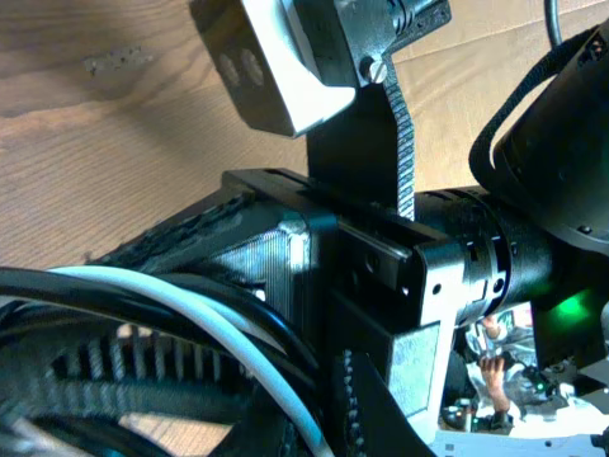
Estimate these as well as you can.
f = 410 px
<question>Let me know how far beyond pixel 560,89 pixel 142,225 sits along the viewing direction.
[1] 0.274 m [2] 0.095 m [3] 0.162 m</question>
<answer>1</answer>
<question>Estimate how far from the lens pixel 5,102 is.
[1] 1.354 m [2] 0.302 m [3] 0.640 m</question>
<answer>2</answer>
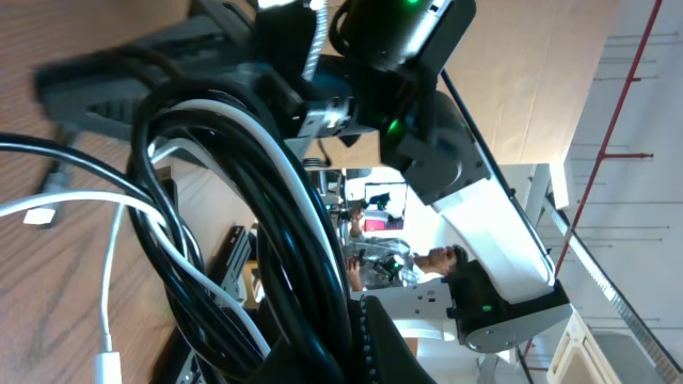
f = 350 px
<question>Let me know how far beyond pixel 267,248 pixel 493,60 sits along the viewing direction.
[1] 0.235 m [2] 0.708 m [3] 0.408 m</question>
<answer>2</answer>
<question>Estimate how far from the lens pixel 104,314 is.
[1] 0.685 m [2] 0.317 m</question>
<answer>2</answer>
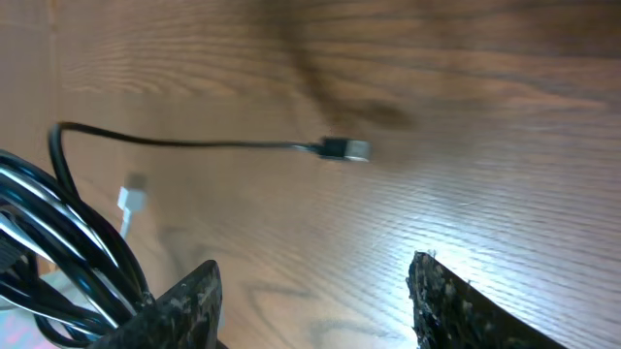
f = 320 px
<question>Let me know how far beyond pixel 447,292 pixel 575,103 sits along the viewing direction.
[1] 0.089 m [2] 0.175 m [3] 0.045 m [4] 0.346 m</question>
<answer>1</answer>
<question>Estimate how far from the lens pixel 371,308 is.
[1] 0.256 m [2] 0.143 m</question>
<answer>1</answer>
